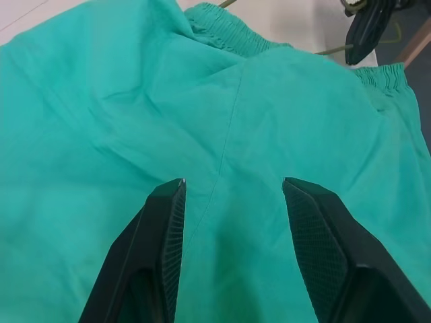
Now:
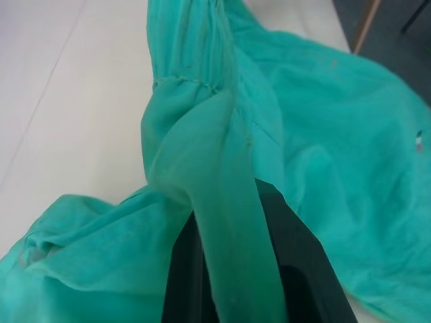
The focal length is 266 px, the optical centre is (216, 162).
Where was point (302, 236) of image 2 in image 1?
on the gripper
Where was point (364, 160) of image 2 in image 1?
[389, 197]
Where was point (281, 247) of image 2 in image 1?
on the gripper
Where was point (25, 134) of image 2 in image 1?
out of view
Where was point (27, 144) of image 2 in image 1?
out of view
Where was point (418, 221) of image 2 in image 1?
out of view
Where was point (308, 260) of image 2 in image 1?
on the gripper
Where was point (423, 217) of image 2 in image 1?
out of view
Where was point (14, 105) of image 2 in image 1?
out of view
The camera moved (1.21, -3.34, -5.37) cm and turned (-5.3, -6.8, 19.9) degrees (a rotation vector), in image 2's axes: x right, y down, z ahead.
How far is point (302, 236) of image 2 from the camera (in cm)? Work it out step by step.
Same point in image 1: it moves with the camera, so can't triangulate
Depth by eye: about 6.5 cm
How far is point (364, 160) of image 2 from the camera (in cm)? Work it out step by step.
Same point in image 1: (389, 197)
Lens distortion: small
With the camera's turn undone = (389, 197) rotated by (5.3, 6.8, -19.9) degrees = (435, 102)
Shift in x = 435 - 364 = 71 px
Pixels from centre = 435 - 216 = 219 px
Depth = (focal length * move right - pixels from centre * move ahead) / shift = (266 * 1.21 - 219 * (-5.37)) / 71 = (321.86 - (-1176.03)) / 71 = 1497.89 / 71 = 21.1 cm
